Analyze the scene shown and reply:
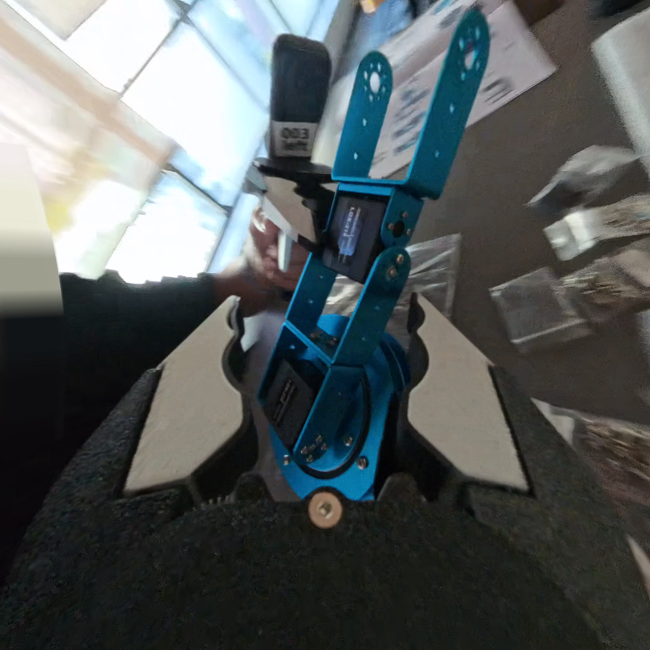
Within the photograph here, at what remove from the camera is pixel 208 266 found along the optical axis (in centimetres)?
220.9

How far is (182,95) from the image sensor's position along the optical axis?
6.885ft

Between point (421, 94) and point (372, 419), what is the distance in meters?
0.494

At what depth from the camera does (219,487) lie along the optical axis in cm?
6.8

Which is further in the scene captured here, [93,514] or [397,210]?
[397,210]

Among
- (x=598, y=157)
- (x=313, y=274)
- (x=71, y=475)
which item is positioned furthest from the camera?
(x=598, y=157)

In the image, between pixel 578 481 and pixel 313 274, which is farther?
pixel 313 274

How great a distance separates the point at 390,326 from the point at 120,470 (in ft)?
0.818

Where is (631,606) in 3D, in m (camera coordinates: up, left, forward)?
(-0.042, -0.046, 0.043)

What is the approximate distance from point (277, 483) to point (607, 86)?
18.64 inches

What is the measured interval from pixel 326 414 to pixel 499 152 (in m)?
0.319

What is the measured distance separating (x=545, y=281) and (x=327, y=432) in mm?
193

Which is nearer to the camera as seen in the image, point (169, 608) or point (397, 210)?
point (169, 608)

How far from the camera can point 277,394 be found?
18.0 cm

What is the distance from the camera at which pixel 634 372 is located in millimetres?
162

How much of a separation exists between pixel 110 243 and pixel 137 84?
1.075 metres

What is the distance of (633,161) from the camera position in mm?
208

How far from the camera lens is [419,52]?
467 millimetres

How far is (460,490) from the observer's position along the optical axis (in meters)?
0.061

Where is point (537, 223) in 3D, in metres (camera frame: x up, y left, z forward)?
(0.083, -0.175, 0.236)

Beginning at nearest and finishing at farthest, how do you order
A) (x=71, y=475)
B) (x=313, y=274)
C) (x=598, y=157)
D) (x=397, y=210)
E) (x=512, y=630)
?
(x=512, y=630) → (x=71, y=475) → (x=397, y=210) → (x=313, y=274) → (x=598, y=157)

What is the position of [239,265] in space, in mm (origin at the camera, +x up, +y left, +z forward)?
(85, 120, 414)

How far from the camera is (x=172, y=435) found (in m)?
0.069
